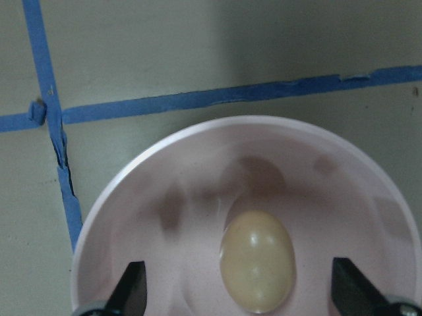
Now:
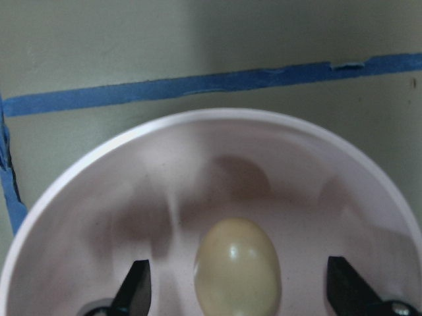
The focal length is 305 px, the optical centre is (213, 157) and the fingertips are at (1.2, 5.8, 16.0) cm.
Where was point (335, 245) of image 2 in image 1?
[346, 237]
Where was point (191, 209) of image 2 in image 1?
[218, 202]
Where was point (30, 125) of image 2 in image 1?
[83, 131]
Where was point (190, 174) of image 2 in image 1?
[217, 172]
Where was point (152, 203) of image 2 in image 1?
[185, 196]
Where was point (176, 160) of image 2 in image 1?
[205, 160]
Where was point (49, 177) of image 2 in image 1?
[98, 174]
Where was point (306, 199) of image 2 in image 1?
[319, 195]
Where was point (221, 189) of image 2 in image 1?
[243, 185]
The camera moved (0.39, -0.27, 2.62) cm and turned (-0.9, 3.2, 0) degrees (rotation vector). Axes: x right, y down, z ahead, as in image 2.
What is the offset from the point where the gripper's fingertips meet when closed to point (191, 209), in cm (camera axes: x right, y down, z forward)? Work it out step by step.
Same point in image 1: (218, 202)
Lens distortion: small
Without the rotation = (218, 202) rotated by (0.9, -3.2, 0) degrees = (201, 197)
Parallax in y = 197 - 209 = -12 px
Pixels from centre = 197 - 157 = 40 px
Depth = (focal length × move down - pixels from centre × move ahead) / parallax = (305 × (-0.27) - 40 × 2.62) / (-12) = (-82.35 - 104.8) / (-12) = -187.15 / (-12) = 15.6 cm
Right of the camera = (x - centre x) × depth / focal length = (191 - 213) × 15.6 / 305 = -1.1 cm
Down from the camera = (y - centre y) × depth / focal length = (209 - 157) × 15.6 / 305 = 2.7 cm
From the fingertips = (right, down, depth) - fingertips = (-1.1, 2.7, 15.6) - (1.2, 5.8, 16.0) = (-2.3, -3.1, -0.4) cm
If I closed now, would that point be between the fingertips? no
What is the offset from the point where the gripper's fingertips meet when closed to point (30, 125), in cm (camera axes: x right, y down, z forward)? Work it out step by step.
Same point in image 1: (83, 131)
Lens distortion: small
Without the rotation = (83, 131) rotated by (0.9, -3.2, 0) degrees = (62, 125)
Parallax in x = 62 - 30 = 32 px
Pixels from centre = 62 - 213 = -151 px
Depth = (focal length × move right - pixels from centre × move ahead) / parallax = (305 × 0.39 - (-151) × 2.62) / 32 = (118.95 - (-395.62)) / 32 = 514.57 / 32 = 16.1 cm
Right of the camera = (x - centre x) × depth / focal length = (30 - 213) × 16.1 / 305 = -9.7 cm
Down from the camera = (y - centre y) × depth / focal length = (125 - 157) × 16.1 / 305 = -1.7 cm
From the fingertips = (right, down, depth) - fingertips = (-9.7, -1.7, 16.1) - (1.2, 5.8, 16.0) = (-10.9, -7.5, 0.1) cm
If I closed now, would that point be between the fingertips? no
